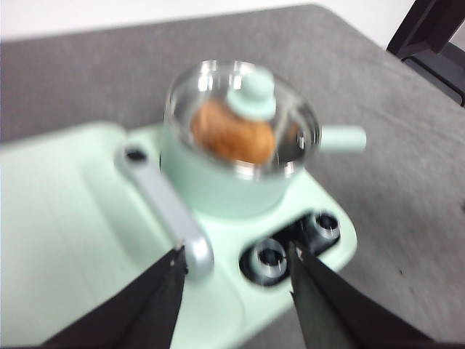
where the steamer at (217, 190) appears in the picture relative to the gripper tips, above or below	above
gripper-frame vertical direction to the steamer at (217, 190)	down
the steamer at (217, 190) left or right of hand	left
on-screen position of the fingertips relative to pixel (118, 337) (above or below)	above
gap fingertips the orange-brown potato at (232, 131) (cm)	21.4
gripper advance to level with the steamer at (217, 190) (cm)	17.7
